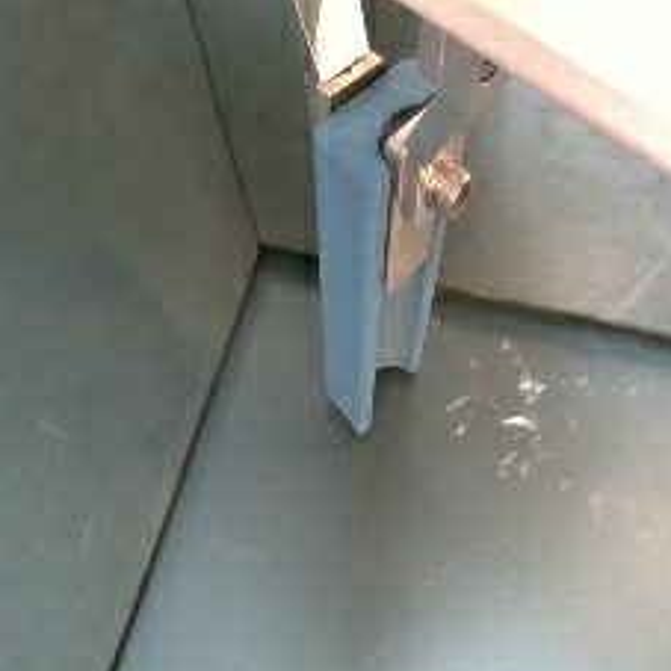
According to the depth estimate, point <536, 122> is 19.9 centimetres from the camera.
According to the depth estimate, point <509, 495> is 18.2 centimetres from the camera.
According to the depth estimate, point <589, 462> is 18.7 centimetres from the camera.
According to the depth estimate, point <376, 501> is 18.4 centimetres from the camera.
